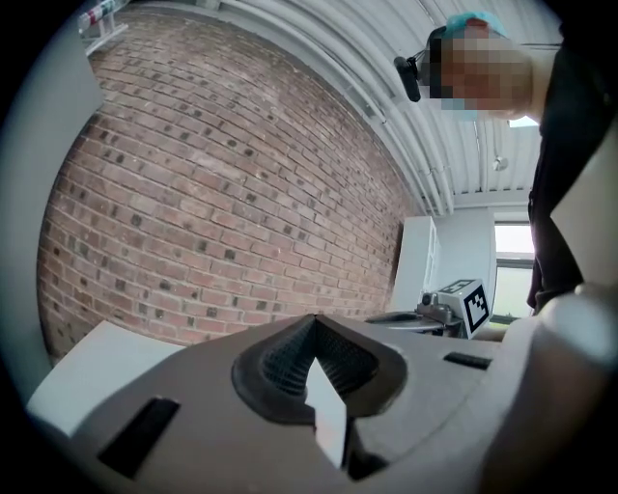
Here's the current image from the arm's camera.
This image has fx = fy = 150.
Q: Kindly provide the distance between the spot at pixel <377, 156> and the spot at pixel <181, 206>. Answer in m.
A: It comes to 1.426 metres.
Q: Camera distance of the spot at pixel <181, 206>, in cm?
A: Roughly 40.1 centimetres from the viewpoint.
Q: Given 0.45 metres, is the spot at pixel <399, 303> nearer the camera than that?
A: no
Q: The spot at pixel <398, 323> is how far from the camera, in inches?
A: It's about 6.7 inches away.
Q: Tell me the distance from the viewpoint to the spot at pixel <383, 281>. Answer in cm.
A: The depth is 120.5 centimetres.
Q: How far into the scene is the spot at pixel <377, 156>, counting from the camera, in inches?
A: The camera is 44.2 inches from the spot at pixel <377, 156>.
